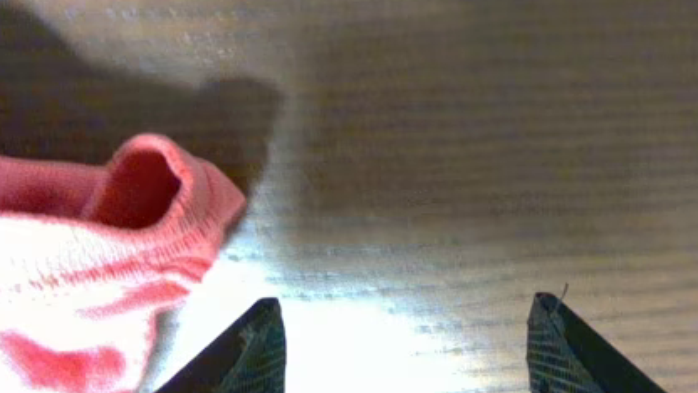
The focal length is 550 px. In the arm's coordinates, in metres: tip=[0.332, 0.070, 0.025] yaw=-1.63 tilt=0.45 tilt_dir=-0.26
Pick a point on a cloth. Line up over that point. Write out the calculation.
Cloth: pixel (36, 254)
Going straight down, the gripper lands at: (388, 287)
Gap right in the picture ≈ -0.071 m
Gap up in the picture ≈ 0.013 m
Picture right, in the arm's axes = (cos(yaw), sin(yaw)) = (cos(-1.63), sin(-1.63)) = (-0.059, -0.998)
Picture up, in the arm's axes = (-sin(yaw), cos(yaw)) = (0.998, -0.059)
Move = gap right * picture right + gap up * picture up = -0.071 * (-0.059, -0.998) + 0.013 * (0.998, -0.059) = (0.017, 0.070) m
New position = tip + move = (0.332, 0.070) + (0.017, 0.070) = (0.349, 0.140) m
Distance to move = sqrt(0.017^2 + 0.070^2) = 0.072 m
Lined up already (within 0.02 m)? 0.072 >= 0.02, so no
